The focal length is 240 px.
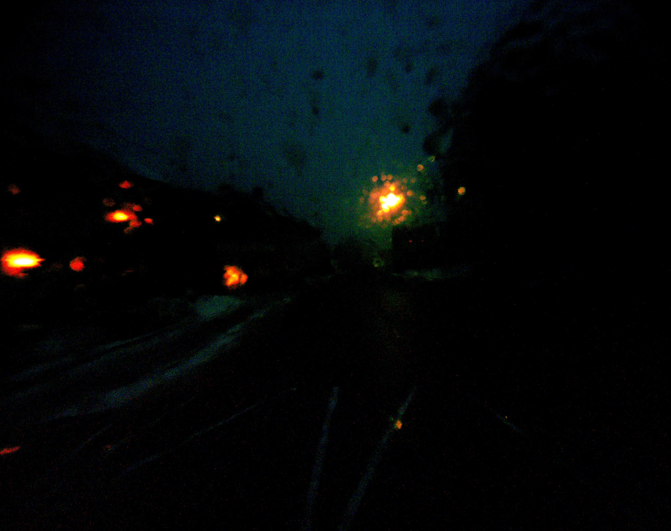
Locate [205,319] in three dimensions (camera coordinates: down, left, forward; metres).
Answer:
(1.55, 4.01, 7.17)

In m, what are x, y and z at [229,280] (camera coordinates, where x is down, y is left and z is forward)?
(0.87, 7.41, 16.23)

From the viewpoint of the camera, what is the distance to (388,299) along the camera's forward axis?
11238 mm

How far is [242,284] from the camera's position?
1738cm

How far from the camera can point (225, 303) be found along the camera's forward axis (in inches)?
366

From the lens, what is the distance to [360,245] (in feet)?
222

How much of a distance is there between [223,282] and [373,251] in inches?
2418

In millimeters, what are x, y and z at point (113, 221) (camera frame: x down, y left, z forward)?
(-2471, 11954, 12606)

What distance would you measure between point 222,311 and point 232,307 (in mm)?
401

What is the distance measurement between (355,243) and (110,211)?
58.2 metres

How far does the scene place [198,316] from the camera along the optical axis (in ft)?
26.7

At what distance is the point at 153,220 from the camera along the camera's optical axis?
13152 millimetres

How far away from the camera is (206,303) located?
9.73 meters

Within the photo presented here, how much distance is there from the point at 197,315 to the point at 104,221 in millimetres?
8728

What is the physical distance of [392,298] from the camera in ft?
37.7

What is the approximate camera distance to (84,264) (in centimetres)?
1111
